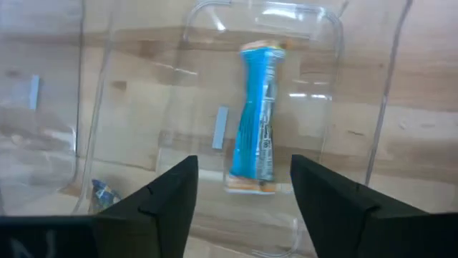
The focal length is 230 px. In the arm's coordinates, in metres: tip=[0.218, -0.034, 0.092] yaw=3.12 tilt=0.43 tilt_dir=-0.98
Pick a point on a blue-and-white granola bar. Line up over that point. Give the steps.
Blue-and-white granola bar: at (258, 122)
Spot straight below the gripper: (267, 149)
Error right in the picture ≈ -0.007 m
Error up in the picture ≈ 0.021 m
Picture right, in the arm's axes = (cos(yaw), sin(yaw)) = (cos(3.12), sin(3.12)) = (-1.000, 0.022)
Picture up, in the arm's axes = (-sin(yaw), cos(yaw)) = (-0.022, -1.000)
Move = error right × picture right + error up × picture up = -0.007 × (-1.000, 0.022) + 0.021 × (-0.022, -1.000) = (0.007, -0.021) m
Target = tip + move = (0.218, -0.034) + (0.007, -0.021) = (0.225, -0.055) m
Distance to move = √(0.007² + (-0.021)²) = 0.022 m
Lined up to begin with (within 0.02 m)? 0.022 ≥ 0.02, so no
